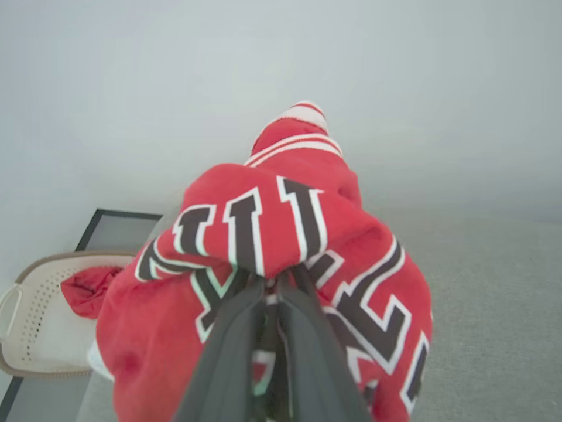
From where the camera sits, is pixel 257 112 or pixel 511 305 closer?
pixel 511 305

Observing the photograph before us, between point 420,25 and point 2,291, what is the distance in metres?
0.844

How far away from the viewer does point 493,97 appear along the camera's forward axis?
13.91 inches

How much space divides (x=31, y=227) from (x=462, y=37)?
83.7 centimetres

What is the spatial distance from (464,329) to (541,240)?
0.573 ft

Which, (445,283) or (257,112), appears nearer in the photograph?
(445,283)

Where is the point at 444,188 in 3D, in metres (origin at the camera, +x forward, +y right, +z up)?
(0.507, 0.287, 0.040)

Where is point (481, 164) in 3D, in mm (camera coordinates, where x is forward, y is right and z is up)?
(449, 314, 72)

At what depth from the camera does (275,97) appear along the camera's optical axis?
41.4 centimetres

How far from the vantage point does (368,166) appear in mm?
493

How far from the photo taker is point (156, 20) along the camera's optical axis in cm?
34.5

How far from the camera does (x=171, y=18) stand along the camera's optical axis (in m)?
0.339

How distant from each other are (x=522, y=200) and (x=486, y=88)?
0.263 meters

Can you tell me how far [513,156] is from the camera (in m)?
0.425

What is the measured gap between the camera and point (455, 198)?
0.524 m

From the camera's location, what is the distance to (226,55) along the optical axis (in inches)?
14.58

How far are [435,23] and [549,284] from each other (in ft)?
1.041

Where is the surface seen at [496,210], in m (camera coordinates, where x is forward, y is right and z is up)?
(0.533, 0.399, 0.000)

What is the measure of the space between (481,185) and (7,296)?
919 millimetres

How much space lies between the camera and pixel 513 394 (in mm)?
263

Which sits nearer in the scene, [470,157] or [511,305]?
[511,305]
